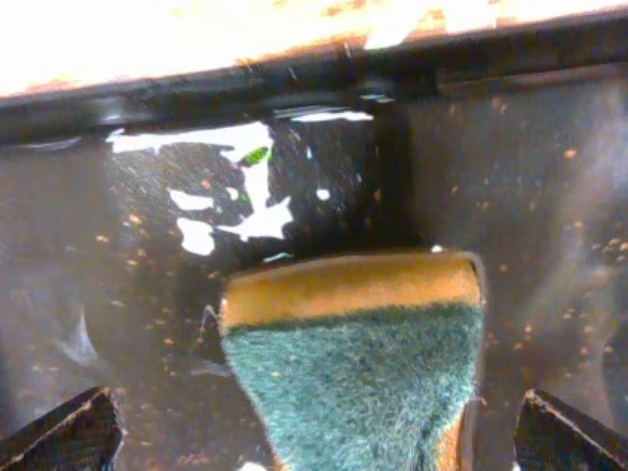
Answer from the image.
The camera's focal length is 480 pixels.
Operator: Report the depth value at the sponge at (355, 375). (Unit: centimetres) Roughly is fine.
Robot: 10
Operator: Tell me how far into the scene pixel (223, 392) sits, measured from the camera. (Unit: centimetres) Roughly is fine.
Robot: 13
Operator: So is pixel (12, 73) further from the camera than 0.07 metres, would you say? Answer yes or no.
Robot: Yes
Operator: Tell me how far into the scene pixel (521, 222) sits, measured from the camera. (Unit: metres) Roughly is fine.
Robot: 0.11
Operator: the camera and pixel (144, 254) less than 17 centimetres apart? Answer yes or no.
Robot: Yes
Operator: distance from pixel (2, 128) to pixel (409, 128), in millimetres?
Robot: 92
